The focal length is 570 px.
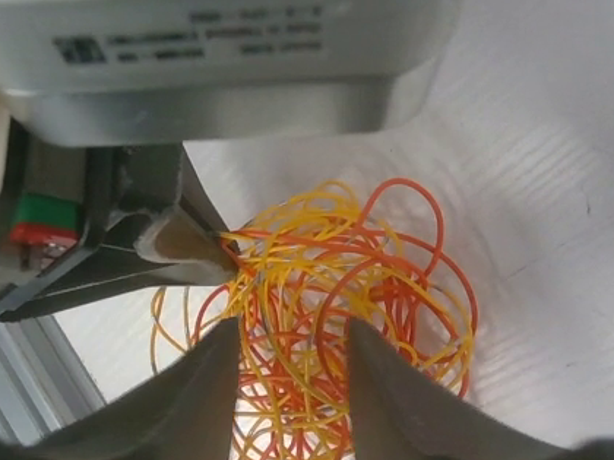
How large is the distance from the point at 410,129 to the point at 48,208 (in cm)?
14.1

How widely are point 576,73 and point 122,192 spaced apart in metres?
0.144

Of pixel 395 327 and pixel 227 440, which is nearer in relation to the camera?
pixel 227 440

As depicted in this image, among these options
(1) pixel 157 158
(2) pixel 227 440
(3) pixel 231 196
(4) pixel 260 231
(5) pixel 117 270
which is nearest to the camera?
(1) pixel 157 158

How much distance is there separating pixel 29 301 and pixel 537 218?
0.489 ft

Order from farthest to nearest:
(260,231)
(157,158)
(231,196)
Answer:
(231,196) > (260,231) > (157,158)

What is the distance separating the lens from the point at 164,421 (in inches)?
3.21

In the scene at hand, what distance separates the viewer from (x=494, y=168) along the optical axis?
18.3cm

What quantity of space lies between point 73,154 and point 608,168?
151mm

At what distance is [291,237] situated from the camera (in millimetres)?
192

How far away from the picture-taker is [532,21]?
0.174m

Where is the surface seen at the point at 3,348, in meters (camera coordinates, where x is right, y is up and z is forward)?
(-0.165, -0.064, 0.300)

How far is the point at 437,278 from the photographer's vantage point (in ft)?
0.636

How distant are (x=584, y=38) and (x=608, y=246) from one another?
60mm

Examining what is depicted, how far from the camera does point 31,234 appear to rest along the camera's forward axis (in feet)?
0.235

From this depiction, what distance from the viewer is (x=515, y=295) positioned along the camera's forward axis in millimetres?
183

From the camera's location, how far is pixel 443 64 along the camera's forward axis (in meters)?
0.186

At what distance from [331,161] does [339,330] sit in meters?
0.060

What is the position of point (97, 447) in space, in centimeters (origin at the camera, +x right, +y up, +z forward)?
(-2.6, -2.7, 6.8)

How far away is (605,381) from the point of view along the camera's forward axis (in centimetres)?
17.4

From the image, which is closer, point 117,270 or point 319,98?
point 319,98

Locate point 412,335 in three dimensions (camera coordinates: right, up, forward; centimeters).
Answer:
(3.6, -3.7, 19.6)

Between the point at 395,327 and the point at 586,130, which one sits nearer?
the point at 586,130
